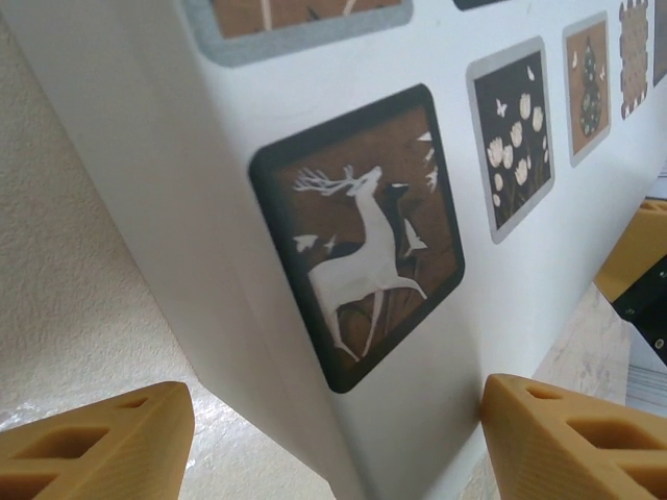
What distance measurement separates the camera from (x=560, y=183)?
0.373 ft

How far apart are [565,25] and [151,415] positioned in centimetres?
13.0

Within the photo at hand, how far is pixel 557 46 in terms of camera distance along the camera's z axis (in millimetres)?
103

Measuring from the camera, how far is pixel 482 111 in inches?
3.22

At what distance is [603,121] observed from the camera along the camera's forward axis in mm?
134

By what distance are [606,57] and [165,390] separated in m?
0.157

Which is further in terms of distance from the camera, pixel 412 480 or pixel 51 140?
pixel 51 140

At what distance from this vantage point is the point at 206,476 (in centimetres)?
14.1

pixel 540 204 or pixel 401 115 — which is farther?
pixel 540 204

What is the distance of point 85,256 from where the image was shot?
0.363ft

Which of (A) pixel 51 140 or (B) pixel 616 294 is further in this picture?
(B) pixel 616 294

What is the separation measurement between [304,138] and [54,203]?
3.39 inches

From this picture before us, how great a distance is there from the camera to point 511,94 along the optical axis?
0.089m

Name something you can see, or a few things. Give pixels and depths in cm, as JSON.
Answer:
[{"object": "white deer", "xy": [360, 271], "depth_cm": 6.1}]

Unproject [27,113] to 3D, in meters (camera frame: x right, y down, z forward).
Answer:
(-0.075, -0.034, 0.100)

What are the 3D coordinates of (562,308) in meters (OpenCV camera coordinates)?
(0.068, 0.017, 0.119)

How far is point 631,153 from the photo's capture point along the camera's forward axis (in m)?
0.159

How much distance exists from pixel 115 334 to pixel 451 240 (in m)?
0.098
